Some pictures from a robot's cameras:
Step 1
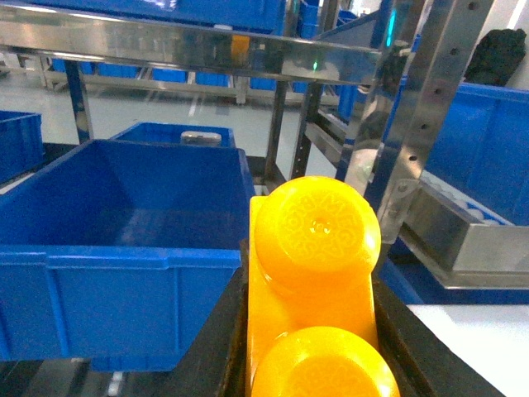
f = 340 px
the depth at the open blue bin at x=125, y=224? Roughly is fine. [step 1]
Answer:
0.76 m
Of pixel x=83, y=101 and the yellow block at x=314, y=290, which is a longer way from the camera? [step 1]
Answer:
Pixel x=83, y=101
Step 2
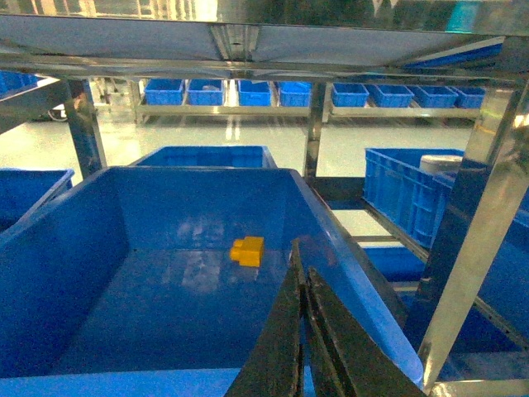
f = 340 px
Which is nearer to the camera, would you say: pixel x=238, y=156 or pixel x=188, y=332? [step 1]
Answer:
Pixel x=188, y=332
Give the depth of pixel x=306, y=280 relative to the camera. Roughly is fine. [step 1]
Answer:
0.07 m
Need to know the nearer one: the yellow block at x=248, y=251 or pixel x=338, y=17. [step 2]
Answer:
Pixel x=338, y=17
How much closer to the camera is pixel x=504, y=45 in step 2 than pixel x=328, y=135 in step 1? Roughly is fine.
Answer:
0.76 m
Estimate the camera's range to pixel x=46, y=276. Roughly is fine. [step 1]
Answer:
0.36 m
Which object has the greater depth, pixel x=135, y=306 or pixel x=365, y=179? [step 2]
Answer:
Pixel x=365, y=179
